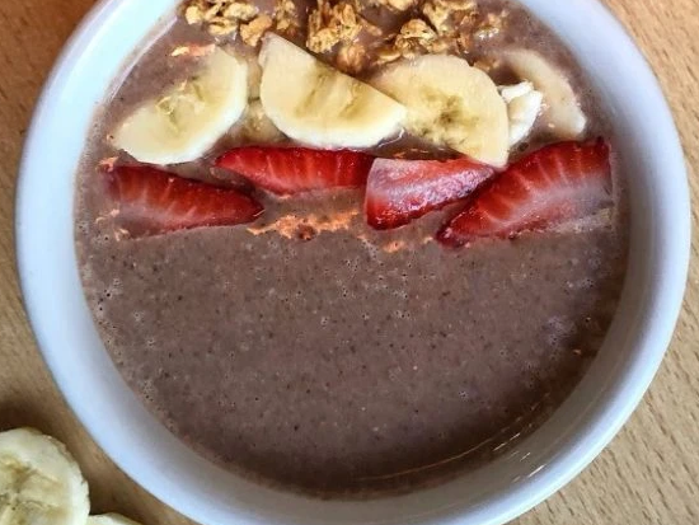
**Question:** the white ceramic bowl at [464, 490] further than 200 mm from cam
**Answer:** Yes

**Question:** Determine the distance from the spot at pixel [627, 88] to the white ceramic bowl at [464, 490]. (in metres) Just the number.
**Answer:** 0.091

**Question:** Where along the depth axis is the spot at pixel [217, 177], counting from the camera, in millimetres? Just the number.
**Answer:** 341

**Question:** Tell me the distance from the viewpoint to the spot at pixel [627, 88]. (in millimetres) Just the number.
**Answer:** 326

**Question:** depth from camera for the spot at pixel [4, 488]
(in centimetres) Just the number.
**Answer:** 37.0

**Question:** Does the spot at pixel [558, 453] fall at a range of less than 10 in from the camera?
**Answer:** No

